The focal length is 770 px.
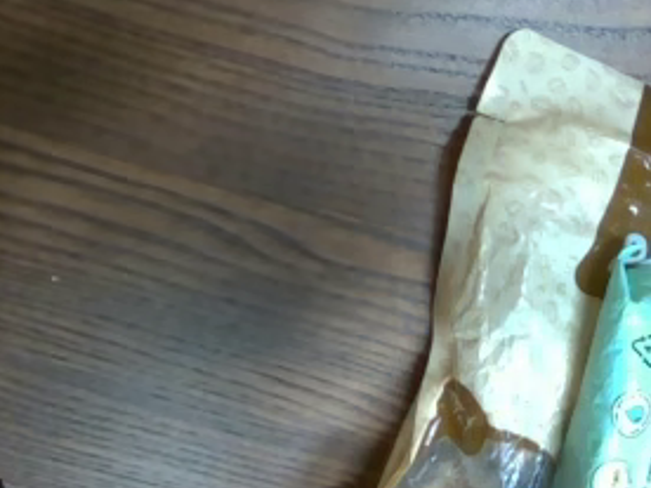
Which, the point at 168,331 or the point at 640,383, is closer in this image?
the point at 640,383

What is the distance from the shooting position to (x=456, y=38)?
8.60 inches

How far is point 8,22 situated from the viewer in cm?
22.0

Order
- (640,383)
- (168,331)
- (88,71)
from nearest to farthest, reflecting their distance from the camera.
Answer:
1. (640,383)
2. (88,71)
3. (168,331)

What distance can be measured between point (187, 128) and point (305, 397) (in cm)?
9.4

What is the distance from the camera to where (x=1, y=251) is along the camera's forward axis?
23.9cm

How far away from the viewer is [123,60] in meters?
0.22

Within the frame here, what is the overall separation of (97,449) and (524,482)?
0.14 meters

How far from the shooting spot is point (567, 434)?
206mm

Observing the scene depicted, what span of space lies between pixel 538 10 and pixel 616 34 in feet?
0.08

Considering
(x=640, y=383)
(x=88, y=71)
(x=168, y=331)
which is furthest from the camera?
(x=168, y=331)

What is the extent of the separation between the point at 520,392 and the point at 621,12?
0.11 metres

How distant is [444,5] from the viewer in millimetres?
216

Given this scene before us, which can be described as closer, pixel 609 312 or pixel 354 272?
pixel 609 312

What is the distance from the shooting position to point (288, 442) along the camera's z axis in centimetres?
25.6

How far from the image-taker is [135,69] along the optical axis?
0.22 m

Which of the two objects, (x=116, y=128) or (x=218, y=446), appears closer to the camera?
(x=116, y=128)

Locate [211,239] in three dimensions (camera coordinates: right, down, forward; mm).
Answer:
(-35, -2, 237)

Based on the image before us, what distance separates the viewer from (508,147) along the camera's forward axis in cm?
21.3

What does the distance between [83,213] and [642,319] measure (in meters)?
0.16

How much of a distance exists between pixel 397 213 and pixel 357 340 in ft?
0.14

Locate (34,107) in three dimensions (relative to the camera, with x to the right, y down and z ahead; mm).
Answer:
(-85, -40, 226)

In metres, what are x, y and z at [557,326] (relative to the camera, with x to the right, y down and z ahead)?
(0.064, 0.023, 0.209)
